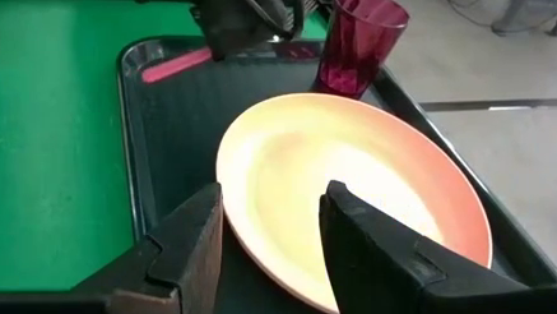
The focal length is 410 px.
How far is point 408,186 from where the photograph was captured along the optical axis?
435 mm

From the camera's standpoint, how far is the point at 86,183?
0.351m

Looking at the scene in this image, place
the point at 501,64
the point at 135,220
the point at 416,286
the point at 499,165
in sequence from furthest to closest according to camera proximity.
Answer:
the point at 501,64 > the point at 499,165 > the point at 135,220 > the point at 416,286

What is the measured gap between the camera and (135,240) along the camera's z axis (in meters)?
0.320

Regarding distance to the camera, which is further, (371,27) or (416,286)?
(371,27)

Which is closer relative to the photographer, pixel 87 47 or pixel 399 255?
pixel 399 255

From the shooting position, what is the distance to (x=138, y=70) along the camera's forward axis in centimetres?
46.5

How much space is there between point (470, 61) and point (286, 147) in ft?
9.489

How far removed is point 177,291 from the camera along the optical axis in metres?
0.059

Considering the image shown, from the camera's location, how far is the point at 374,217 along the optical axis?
8.6cm

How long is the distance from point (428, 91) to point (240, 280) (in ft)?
7.981

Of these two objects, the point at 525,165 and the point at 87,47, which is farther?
the point at 525,165

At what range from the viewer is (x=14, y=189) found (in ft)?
1.076

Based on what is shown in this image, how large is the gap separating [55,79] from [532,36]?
3.955m

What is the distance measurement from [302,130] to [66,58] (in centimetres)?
28.7

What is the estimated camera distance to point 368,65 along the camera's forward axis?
50.0 centimetres

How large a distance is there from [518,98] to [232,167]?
2.819 meters

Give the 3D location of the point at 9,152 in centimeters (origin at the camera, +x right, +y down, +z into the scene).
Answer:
(-24.2, -0.4, 35.2)

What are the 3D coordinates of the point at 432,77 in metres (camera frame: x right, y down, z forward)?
(0.962, -0.502, 2.664)

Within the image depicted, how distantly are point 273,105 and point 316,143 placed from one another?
0.213 feet

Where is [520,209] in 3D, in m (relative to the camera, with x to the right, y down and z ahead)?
(1.086, 0.236, 1.964)

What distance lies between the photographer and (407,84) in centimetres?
253.4

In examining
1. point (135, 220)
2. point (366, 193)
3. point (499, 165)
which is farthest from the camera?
point (499, 165)
